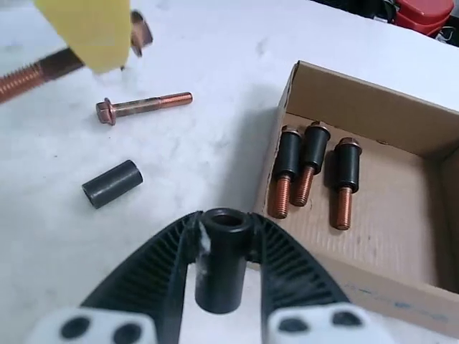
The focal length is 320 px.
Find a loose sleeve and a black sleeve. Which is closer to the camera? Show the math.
Loose sleeve: at (112, 183), depth ≈ 19.7 cm
Black sleeve: at (221, 269), depth ≈ 11.8 cm
Depths: 11.8 < 19.7
Closer to the camera: black sleeve
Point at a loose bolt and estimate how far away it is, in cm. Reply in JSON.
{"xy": [144, 105], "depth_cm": 24.4}
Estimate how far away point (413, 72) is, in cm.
35.0
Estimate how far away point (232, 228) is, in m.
0.11
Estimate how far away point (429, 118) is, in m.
0.25
